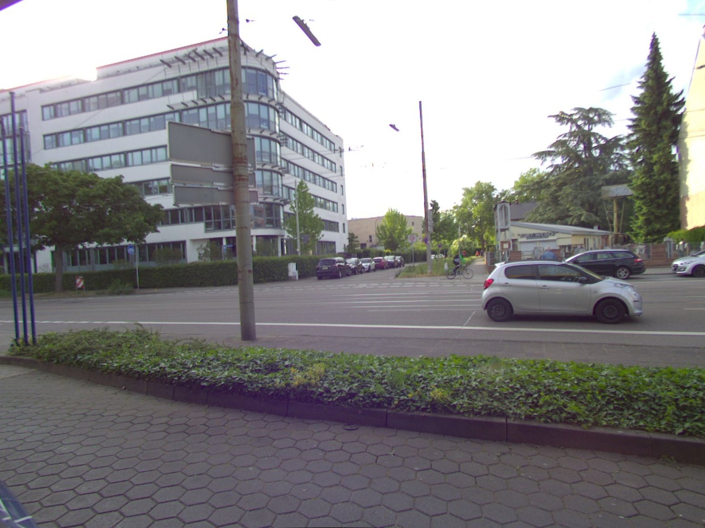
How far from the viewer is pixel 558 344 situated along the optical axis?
7.69 metres

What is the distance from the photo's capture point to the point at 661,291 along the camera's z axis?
15106 millimetres

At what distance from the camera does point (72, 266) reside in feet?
167

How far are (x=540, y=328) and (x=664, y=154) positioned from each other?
123ft

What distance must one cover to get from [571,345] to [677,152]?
40885 mm

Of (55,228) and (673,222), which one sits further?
(673,222)

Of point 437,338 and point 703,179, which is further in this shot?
point 703,179

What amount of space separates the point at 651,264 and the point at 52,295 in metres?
40.0

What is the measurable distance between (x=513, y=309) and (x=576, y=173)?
78990mm

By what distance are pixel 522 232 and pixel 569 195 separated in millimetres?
31490

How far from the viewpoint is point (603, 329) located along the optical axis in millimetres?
9273

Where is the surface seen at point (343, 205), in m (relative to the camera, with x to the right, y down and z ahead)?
(-1.65, -9.52, 73.49)

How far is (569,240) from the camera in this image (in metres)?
41.0

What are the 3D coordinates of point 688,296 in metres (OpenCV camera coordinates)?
(9.89, 0.95, 13.35)

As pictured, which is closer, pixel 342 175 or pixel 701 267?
pixel 701 267

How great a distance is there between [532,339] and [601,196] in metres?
68.8

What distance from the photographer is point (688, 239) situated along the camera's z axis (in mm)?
33224

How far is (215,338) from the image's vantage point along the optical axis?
1017cm

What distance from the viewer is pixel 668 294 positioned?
1408 centimetres

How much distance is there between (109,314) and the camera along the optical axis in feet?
57.6

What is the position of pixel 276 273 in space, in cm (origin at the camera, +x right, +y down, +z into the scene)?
(-575, 69, 3298)

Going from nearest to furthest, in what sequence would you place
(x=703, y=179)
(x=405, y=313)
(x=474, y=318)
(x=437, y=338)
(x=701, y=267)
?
(x=437, y=338)
(x=474, y=318)
(x=405, y=313)
(x=701, y=267)
(x=703, y=179)

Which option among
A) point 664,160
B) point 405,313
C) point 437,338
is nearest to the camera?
point 437,338
